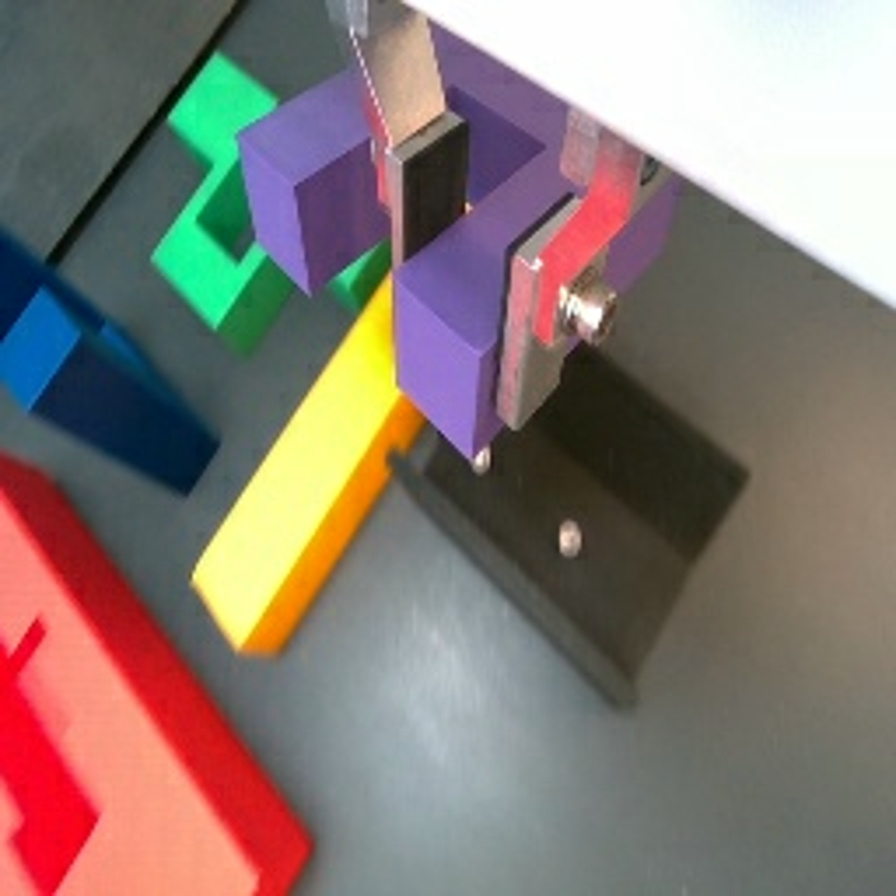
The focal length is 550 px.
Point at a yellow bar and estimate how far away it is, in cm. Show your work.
Location: (264, 572)
Opposite edges: (276, 440), (373, 502)
Span in pixels = sqrt((373 - 276)**2 + (502 - 440)**2) = 115 px
Actual span ~ 5.2 cm
Depth = focal length * actual span / span in pixels = 550 * 5.2 / 115 = 24.9 cm
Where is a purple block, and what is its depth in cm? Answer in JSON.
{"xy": [309, 176], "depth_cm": 16.5}
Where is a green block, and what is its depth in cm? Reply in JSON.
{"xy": [239, 295], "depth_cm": 29.1}
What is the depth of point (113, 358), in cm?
23.2
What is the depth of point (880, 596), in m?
0.228
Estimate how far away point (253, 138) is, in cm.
17.3
